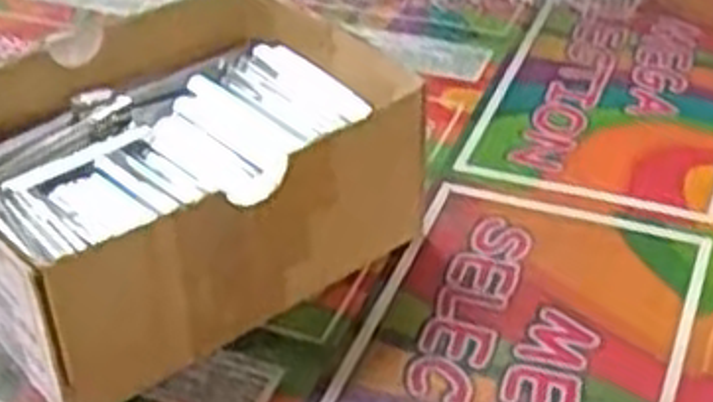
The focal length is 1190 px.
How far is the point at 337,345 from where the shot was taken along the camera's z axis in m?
0.425

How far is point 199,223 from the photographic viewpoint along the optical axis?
0.382 metres

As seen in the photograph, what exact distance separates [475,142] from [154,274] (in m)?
0.190

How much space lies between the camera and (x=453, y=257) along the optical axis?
462mm

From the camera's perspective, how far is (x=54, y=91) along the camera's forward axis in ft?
1.519

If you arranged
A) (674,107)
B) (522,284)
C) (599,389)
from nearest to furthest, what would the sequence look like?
(599,389)
(522,284)
(674,107)

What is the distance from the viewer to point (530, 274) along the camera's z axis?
45.3 centimetres

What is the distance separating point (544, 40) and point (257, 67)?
173 mm

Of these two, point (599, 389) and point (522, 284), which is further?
point (522, 284)

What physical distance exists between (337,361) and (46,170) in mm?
133

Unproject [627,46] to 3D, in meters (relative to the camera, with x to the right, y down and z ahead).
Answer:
(0.132, -0.075, 0.580)

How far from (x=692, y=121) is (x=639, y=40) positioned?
0.225 ft

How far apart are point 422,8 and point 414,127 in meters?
0.202

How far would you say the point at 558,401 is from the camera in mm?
403

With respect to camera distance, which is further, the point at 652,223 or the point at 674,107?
the point at 674,107

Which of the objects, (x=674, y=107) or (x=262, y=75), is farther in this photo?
(x=674, y=107)

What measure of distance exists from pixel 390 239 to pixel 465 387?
0.074 meters

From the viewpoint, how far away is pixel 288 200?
0.406 meters

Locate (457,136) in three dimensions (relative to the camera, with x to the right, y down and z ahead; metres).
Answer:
(0.045, -0.028, 0.526)

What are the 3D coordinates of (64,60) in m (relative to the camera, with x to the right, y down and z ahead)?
(-0.115, -0.055, 0.463)

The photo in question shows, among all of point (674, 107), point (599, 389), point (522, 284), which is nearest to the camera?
point (599, 389)

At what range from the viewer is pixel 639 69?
1.845ft

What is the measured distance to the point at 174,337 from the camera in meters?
0.404
